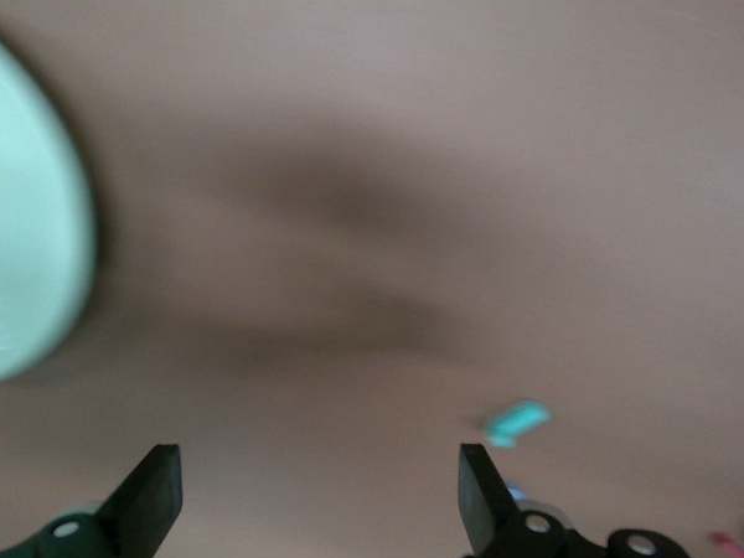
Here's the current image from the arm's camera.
1. Vertically, in the tool's frame, how far is it from the tool tip's line to the green plate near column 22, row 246 in centimetres?
6.9 cm up
2. Along the approach vector, what's the offset from the TCP to the green plate in centimetres?
8.1 cm
3. Do you need to move left to be aligned with the green plate? (Y/N)
Y
